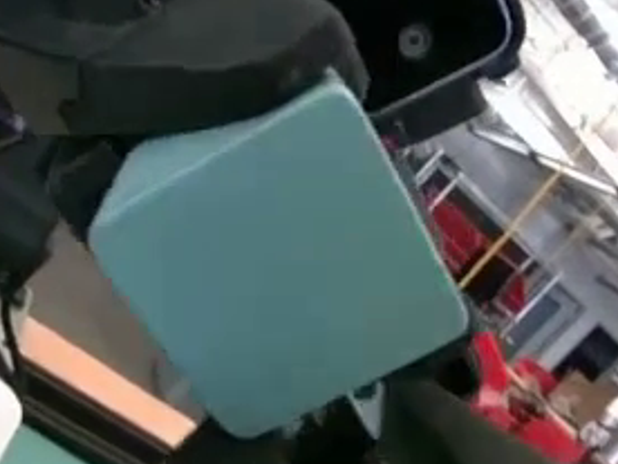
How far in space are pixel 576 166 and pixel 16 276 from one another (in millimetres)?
4486

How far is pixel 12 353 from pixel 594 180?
4.506 m

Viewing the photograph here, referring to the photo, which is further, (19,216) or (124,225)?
(19,216)

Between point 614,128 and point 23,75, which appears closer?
point 23,75

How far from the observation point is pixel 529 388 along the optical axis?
2.954m

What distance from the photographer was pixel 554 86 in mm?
4470

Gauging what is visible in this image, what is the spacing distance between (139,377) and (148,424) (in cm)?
219.4

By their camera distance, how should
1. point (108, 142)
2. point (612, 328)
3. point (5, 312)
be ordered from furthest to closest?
point (612, 328) > point (5, 312) > point (108, 142)

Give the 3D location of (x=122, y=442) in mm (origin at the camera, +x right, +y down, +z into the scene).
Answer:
(-159, 178, 596)

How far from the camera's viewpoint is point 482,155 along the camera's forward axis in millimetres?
4574

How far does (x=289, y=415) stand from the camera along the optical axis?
7.6 centimetres

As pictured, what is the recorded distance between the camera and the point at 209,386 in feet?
0.245

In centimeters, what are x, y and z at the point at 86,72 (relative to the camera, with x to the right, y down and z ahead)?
(-3.1, -2.2, 10.0)

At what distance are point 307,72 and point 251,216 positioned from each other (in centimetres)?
1.7

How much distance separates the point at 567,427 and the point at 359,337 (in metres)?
3.182

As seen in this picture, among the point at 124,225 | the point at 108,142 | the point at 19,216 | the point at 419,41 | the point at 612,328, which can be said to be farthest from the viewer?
the point at 612,328

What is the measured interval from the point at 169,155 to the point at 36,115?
0.165ft

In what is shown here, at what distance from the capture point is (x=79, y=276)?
10.212 feet

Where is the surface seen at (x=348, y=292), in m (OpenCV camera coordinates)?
(0.004, 0.006, 0.073)

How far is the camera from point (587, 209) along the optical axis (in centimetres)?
461.8

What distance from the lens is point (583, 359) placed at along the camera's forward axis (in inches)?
173.13

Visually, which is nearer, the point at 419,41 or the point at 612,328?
the point at 419,41

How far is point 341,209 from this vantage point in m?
0.071
